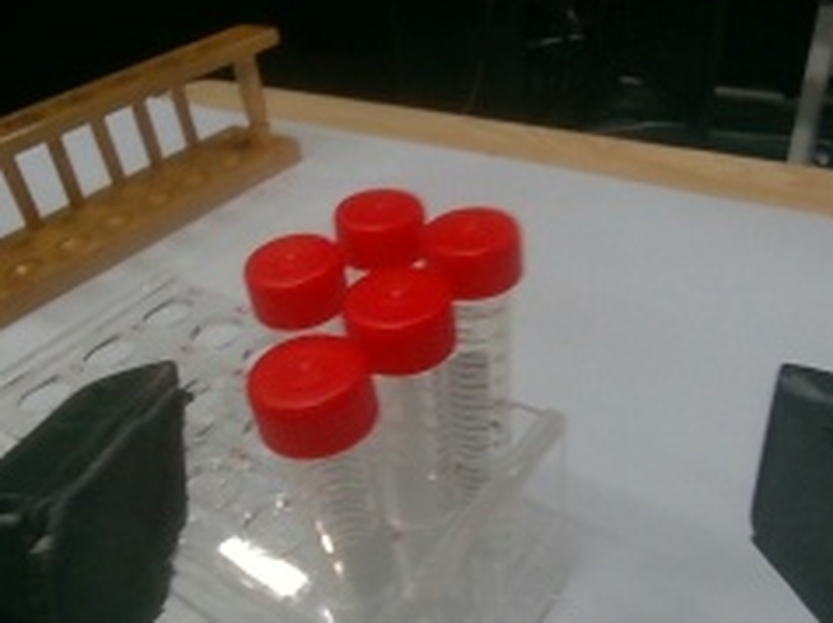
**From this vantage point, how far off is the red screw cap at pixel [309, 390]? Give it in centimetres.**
12.1 cm

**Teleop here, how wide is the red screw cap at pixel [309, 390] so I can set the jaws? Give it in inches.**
0.8 in

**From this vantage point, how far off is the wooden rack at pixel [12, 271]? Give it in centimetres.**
40.7 cm

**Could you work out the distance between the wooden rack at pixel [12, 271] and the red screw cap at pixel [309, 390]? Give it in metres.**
0.349 m

